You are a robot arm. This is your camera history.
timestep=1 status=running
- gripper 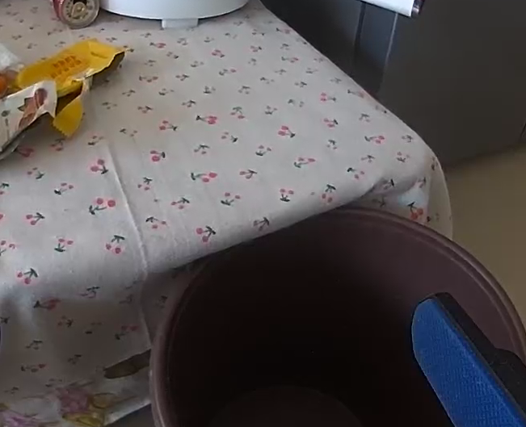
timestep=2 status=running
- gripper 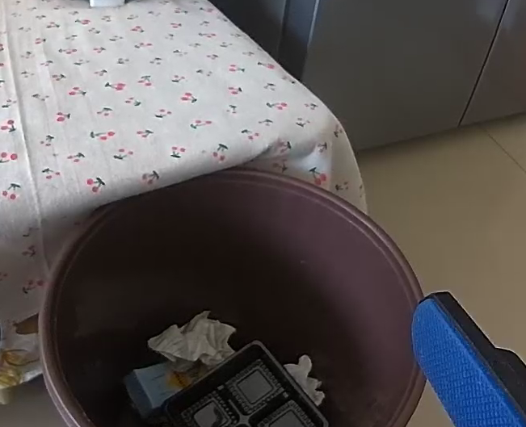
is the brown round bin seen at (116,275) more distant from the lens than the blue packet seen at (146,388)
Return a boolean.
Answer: false
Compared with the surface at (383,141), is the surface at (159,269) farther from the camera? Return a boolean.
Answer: false
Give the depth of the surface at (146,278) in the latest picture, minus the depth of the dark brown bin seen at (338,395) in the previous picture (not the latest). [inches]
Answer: -5 inches
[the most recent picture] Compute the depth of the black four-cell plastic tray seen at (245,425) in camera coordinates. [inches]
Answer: about 18 inches
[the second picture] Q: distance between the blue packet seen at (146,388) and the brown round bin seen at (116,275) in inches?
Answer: about 6 inches
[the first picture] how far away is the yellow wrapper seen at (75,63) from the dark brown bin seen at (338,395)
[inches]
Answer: about 18 inches
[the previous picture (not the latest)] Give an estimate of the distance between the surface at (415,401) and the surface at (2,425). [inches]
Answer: about 15 inches
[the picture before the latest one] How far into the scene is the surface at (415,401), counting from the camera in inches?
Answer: about 18 inches
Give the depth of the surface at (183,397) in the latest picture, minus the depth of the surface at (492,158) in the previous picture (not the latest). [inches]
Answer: -18 inches
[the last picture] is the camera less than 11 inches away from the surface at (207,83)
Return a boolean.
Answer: false
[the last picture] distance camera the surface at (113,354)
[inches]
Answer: about 18 inches
